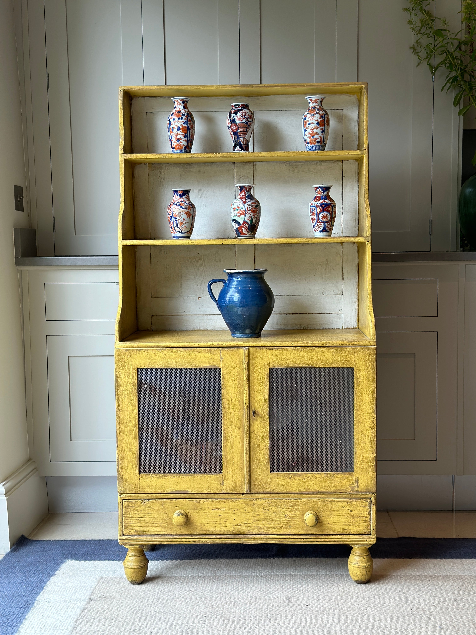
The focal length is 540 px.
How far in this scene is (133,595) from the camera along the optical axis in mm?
1803

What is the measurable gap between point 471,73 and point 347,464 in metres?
1.81

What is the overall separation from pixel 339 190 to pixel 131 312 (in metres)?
0.94

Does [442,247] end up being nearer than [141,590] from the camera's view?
No

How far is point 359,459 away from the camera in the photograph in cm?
181

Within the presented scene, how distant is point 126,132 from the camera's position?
6.61 feet

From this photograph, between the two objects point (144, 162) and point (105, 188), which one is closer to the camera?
point (144, 162)

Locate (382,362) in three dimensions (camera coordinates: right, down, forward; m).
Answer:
(0.63, 0.20, 2.35)

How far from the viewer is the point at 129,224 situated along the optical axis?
2.01 m

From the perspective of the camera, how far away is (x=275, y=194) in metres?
2.13

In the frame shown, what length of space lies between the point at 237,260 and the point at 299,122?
585 mm

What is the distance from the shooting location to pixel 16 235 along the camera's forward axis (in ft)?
7.45

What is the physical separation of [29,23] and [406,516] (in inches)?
108

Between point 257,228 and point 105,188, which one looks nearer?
point 257,228

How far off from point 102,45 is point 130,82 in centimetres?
21

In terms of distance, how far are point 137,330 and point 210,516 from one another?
773mm

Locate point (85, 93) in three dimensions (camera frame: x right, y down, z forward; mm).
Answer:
(-694, -1018, 2445)

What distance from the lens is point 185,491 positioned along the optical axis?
182 centimetres

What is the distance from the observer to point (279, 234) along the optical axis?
2141 mm

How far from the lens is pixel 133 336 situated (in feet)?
6.59

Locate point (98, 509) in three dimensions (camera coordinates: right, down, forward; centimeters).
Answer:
(-63, 87, 243)
